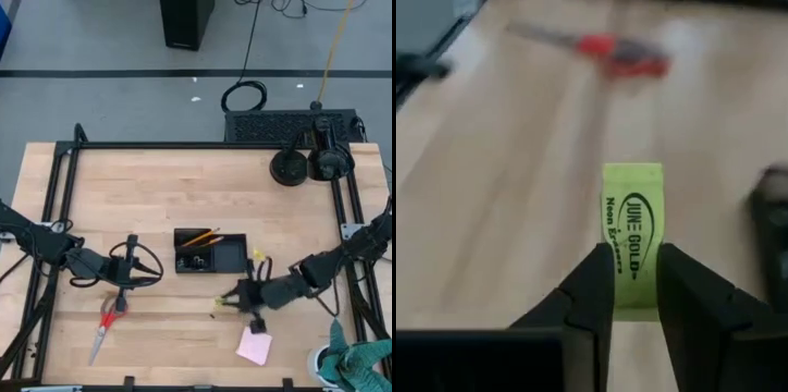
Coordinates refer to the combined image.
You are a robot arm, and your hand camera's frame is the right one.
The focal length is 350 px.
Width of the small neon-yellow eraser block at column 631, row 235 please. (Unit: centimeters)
1.6 cm
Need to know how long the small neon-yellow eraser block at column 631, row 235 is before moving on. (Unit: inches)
1.8 in
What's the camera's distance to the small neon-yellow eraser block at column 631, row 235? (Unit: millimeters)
101 mm
